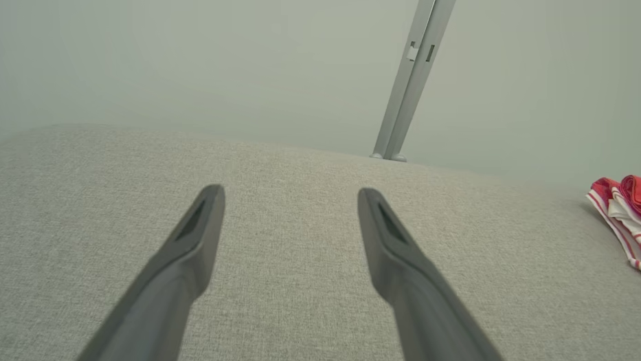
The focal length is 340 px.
**What's farther from the viewpoint: pixel (99, 20) or pixel (51, 199)?**
pixel (99, 20)

**Next, the distance between pixel (41, 276) and pixel (51, 199).**
about 89 mm

**pixel (41, 276) vs pixel (115, 18), which is further away**
pixel (115, 18)

**Identify whichever of pixel (143, 314) and pixel (519, 188) lies farther from the camera.**
pixel (519, 188)

**What depth would a depth sensor at the camera report for pixel (543, 102)?**
about 644 mm

**how far pixel (543, 102) from pixel (143, 314)**
about 743 mm

